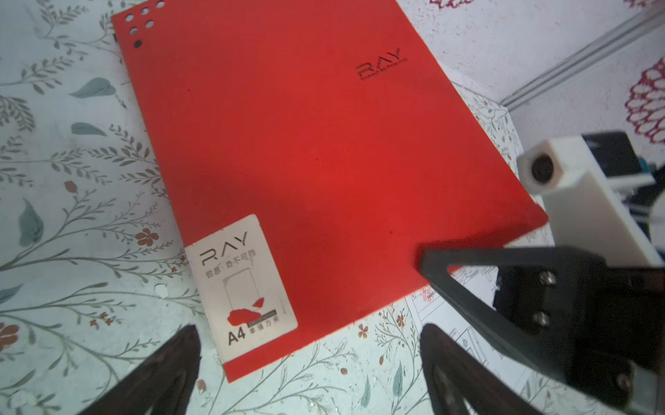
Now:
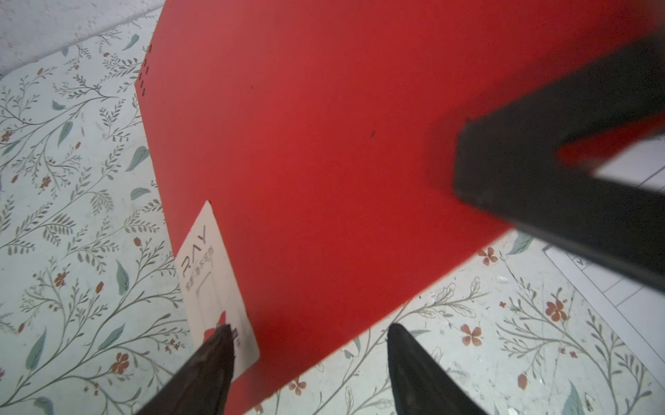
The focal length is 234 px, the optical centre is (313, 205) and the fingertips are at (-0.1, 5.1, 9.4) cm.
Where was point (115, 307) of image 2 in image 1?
[8, 260]
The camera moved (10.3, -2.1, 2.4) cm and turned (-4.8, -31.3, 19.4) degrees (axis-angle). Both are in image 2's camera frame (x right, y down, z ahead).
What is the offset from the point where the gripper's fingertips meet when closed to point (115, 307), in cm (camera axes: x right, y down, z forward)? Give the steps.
Same point in image 1: (8, 260)
Lens distortion: small
Without the rotation = (8, 260) rotated by (4.8, 31.3, -19.4) degrees = (241, 272)
Parallax in x = 241 − 115 = 126 px
Pixels from centre = 241 − 313 = -72 px
Depth = (focal length × move right − pixels from centre × move ahead) ÷ parallax = (234 × 10.3 − (-72) × 2.4) ÷ 126 = (2410.2 − (-172.8)) ÷ 126 = 2583 ÷ 126 = 20.5 cm
Right of the camera ≈ -17.3 cm
Down from the camera ≈ 8.4 cm
Offset = (right, down, depth) − fingertips = (-17.3, 8.4, 20.5) − (-0.1, 5.1, 9.4) = (-17.2, 3.3, 11.1) cm
Between the fingers? no
